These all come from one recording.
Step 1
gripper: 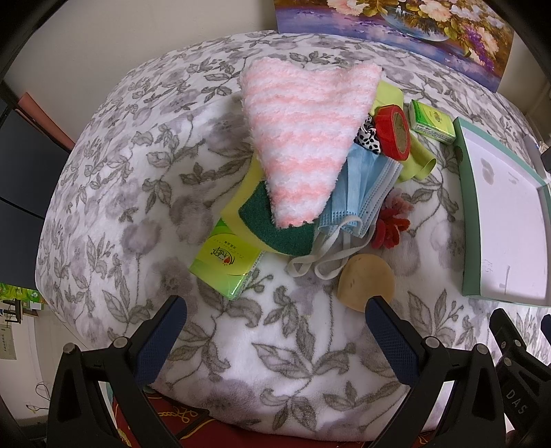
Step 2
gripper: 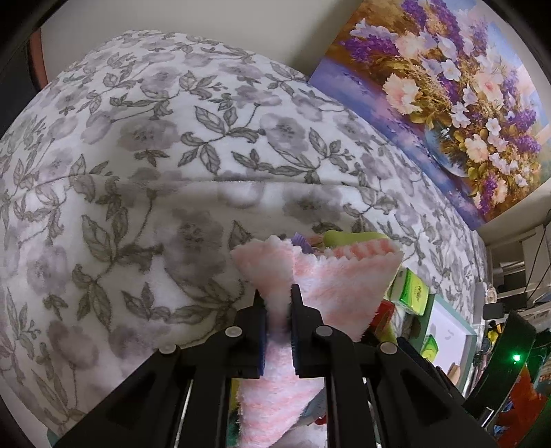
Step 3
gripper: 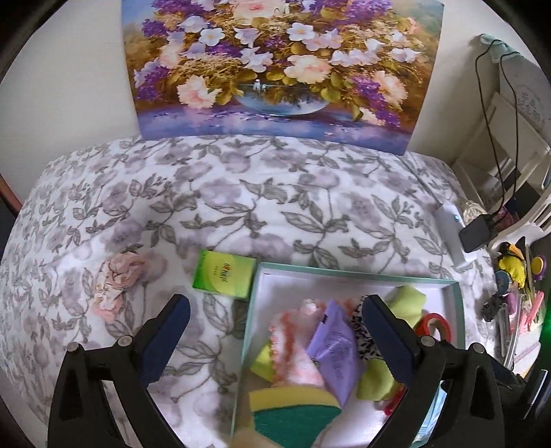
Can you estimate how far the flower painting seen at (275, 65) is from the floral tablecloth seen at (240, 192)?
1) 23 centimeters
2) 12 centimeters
1
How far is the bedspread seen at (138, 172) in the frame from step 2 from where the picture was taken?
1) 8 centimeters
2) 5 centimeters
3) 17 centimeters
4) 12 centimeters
3
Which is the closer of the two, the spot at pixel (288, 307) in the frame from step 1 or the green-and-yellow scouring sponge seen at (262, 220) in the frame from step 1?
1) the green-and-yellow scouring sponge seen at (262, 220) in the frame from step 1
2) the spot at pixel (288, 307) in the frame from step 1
1
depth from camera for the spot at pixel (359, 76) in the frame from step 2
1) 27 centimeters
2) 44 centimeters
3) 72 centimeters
1
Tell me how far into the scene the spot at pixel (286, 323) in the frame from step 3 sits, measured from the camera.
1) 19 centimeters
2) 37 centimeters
1
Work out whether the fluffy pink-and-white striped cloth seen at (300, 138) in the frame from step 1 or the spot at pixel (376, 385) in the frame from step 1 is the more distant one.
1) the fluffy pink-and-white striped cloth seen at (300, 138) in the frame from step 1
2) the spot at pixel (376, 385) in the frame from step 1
2
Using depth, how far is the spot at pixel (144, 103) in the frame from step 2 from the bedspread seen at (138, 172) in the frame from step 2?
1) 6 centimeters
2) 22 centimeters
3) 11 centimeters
3
